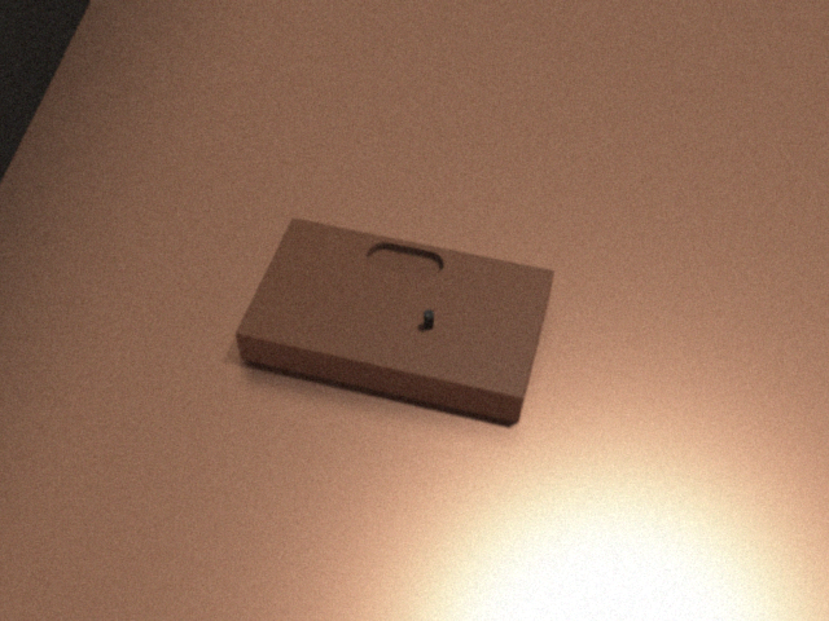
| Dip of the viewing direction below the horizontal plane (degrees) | 51° |
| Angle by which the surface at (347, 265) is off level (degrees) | 0° |
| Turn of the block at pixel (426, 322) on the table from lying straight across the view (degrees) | 15° |
